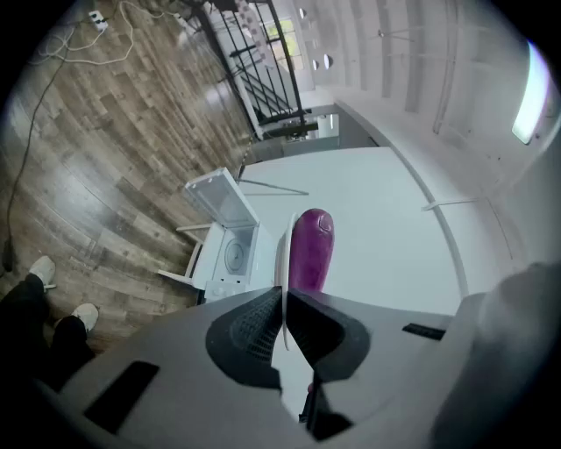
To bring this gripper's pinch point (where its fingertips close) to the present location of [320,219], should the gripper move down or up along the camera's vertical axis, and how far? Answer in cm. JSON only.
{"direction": "up", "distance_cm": 5.7}

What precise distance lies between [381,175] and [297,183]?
0.882 meters

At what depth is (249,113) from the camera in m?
2.032

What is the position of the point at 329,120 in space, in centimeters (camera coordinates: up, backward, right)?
(379.2, -400.8, 174.4)

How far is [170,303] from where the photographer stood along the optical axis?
2.228 ft

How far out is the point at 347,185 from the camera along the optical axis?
115.9cm

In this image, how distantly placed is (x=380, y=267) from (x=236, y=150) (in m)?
2.150

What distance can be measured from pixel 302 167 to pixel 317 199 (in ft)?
1.744

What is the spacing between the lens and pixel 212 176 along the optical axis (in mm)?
483

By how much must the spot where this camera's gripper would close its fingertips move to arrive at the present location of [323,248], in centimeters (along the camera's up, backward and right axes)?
(3.0, -1.0, 3.1)

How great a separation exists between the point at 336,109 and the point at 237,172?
431.4 centimetres

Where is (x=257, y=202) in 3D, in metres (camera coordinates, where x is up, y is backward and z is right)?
(0.215, -1.319, -0.249)

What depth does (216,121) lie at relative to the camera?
128.9 cm

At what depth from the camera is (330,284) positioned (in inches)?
30.56

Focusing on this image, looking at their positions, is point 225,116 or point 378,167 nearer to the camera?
point 378,167

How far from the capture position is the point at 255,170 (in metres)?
1.639

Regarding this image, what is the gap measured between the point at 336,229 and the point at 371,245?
0.281 metres

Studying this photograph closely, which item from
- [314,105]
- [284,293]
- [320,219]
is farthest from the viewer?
[314,105]

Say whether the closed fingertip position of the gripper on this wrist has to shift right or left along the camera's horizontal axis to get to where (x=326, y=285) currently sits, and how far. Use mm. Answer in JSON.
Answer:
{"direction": "right", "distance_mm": 279}

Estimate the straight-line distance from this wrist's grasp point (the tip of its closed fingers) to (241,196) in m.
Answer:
0.535

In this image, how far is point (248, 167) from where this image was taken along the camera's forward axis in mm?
1732

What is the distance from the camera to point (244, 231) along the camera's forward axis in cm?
80.6

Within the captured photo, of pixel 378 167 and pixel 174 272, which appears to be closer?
pixel 174 272

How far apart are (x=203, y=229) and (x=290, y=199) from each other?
2.567 feet

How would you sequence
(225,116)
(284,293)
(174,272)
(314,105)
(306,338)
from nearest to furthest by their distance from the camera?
(306,338) < (284,293) < (174,272) < (225,116) < (314,105)

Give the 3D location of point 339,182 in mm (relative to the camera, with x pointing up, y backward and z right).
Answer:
(393, -1196, 562)

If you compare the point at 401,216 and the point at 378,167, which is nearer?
the point at 401,216
